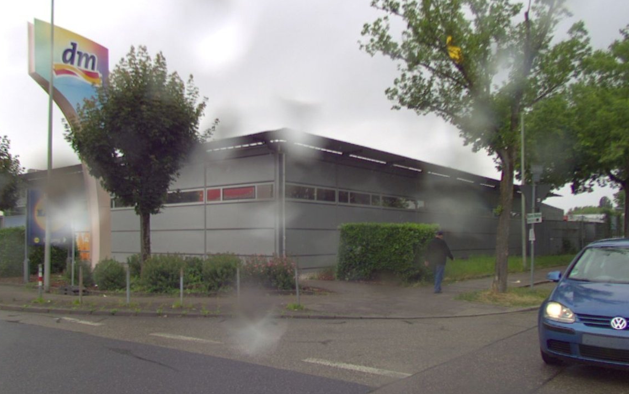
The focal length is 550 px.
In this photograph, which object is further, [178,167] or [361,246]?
[361,246]

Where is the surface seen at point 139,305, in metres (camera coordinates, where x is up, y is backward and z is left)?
(-2.28, -11.49, 3.78)

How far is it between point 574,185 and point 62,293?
103 feet

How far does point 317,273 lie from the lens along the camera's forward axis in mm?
19503

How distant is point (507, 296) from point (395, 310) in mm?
3455

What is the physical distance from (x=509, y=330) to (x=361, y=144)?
13620 millimetres

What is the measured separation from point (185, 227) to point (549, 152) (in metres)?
17.7

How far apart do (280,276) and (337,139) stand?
7.76 meters

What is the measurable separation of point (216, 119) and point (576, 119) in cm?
1796

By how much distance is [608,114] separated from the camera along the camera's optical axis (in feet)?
87.7

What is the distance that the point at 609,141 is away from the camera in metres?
26.6

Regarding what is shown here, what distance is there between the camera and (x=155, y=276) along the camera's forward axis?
13.6 m

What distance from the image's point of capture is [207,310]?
10675mm

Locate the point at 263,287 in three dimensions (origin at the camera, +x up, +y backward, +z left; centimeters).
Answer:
(-226, -1401, 132)

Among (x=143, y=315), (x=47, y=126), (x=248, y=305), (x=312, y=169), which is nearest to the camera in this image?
(x=143, y=315)

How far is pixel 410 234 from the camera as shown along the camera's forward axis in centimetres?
1686

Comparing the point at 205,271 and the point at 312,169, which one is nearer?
the point at 205,271

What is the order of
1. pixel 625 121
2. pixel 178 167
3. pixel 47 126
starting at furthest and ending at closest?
pixel 625 121, pixel 178 167, pixel 47 126

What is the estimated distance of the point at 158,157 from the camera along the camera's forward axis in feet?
51.2

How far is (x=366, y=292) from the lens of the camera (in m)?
14.3

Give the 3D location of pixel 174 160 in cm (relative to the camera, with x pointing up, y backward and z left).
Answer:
(104, -1583, 409)

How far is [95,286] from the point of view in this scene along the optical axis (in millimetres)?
15010
